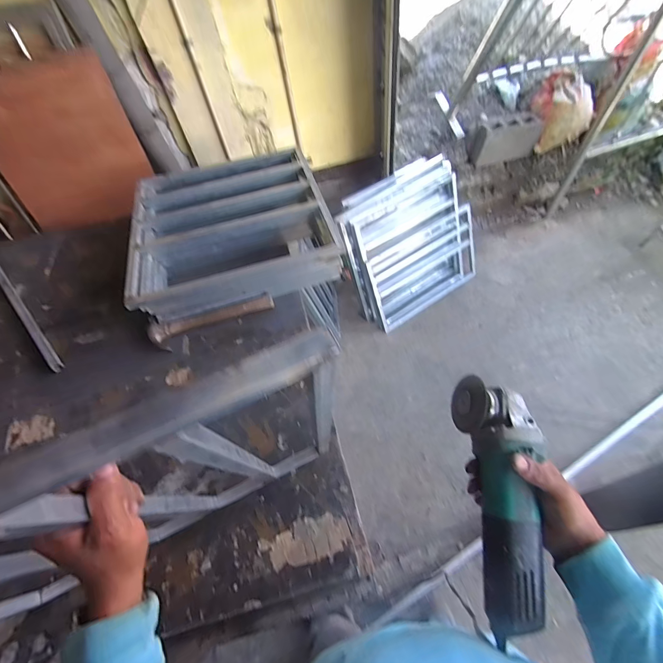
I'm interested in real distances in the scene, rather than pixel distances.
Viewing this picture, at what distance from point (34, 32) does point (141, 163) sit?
427mm

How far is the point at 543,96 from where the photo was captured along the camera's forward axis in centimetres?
194.5

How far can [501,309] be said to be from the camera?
1.782m

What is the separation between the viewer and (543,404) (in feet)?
4.891

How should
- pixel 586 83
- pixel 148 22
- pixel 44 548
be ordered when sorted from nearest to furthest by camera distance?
pixel 44 548
pixel 148 22
pixel 586 83

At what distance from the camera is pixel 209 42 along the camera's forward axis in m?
1.242

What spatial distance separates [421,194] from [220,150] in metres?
0.929

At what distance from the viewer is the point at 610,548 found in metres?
0.370

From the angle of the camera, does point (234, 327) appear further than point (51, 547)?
Yes

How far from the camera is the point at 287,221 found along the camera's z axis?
39.75 inches

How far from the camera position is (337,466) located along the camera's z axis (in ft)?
2.270

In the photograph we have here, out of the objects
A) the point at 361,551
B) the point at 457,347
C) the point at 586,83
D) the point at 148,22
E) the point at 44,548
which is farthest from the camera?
the point at 586,83

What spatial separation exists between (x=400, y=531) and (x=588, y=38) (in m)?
2.550

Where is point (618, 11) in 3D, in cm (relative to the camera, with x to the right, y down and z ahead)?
(135.1, -150.5, 164.5)

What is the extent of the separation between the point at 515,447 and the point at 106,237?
1.300m

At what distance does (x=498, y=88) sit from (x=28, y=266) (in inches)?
93.66

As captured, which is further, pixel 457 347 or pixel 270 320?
pixel 457 347

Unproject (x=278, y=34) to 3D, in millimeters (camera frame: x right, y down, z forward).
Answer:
(-193, -1091, 1286)

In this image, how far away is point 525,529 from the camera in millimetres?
385

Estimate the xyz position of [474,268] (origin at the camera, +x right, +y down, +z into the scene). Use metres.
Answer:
(0.767, -0.335, 1.872)

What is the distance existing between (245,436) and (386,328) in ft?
3.597

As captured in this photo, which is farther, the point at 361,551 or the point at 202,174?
the point at 202,174

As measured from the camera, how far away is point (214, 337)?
0.900 metres
